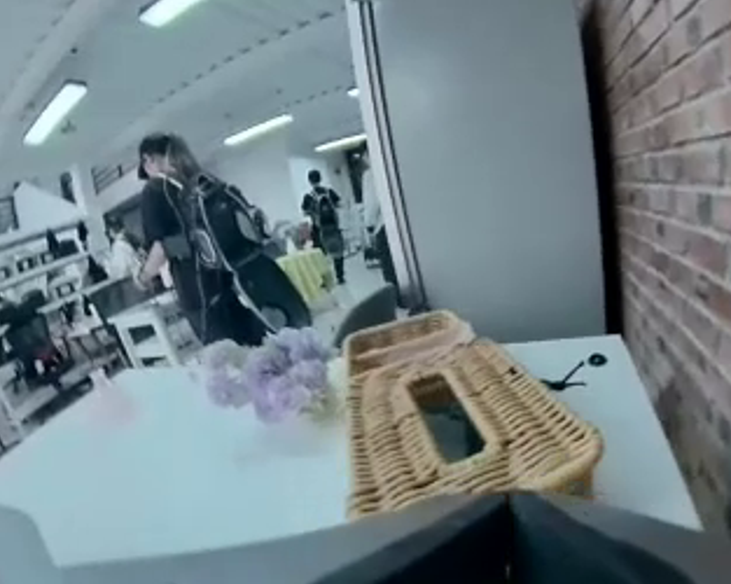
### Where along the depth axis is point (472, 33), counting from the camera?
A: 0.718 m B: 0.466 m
A: 0.718 m

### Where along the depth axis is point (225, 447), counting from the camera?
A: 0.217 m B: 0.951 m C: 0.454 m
C: 0.454 m

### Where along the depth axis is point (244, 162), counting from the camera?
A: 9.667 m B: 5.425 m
B: 5.425 m

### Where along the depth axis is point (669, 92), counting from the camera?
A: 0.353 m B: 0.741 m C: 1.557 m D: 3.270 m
A: 0.353 m

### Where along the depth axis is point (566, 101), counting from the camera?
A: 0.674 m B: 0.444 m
A: 0.674 m

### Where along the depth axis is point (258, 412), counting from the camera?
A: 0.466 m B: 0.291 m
A: 0.466 m

